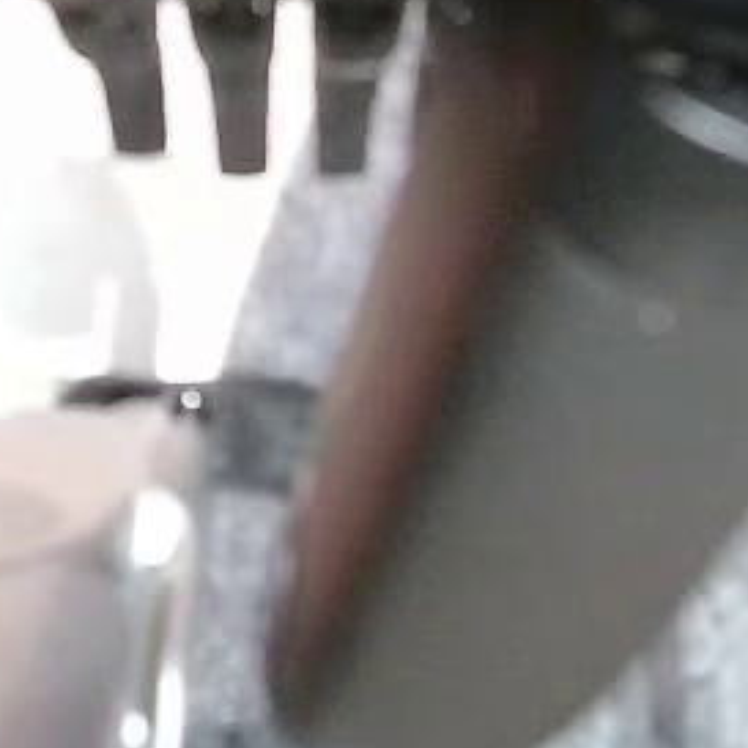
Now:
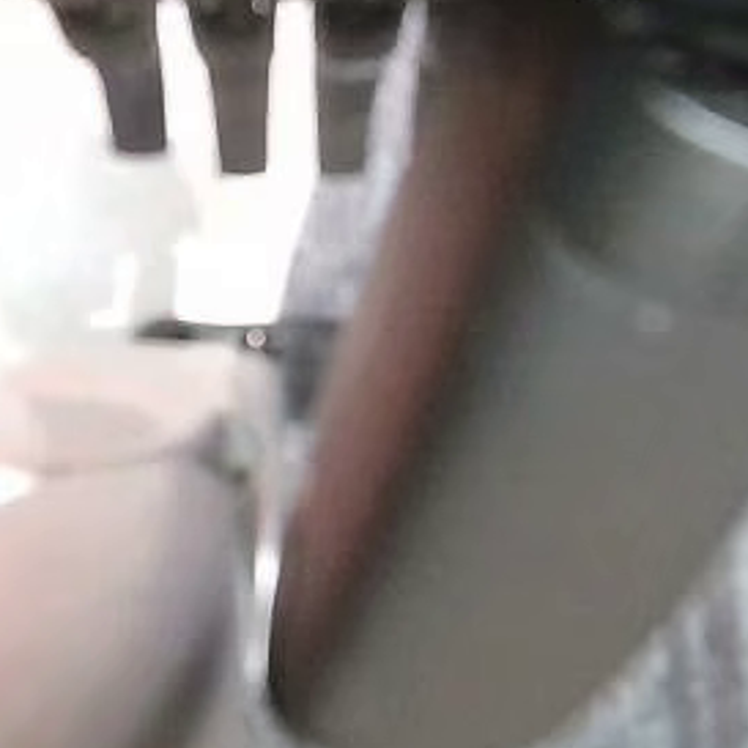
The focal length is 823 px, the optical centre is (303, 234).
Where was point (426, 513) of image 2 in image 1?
on the gripper
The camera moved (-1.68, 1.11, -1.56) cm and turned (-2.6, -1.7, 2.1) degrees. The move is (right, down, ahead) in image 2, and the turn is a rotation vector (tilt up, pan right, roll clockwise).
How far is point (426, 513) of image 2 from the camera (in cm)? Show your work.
In image 1: it moves with the camera, so can't triangulate
Estimated depth ~ 6.0 cm
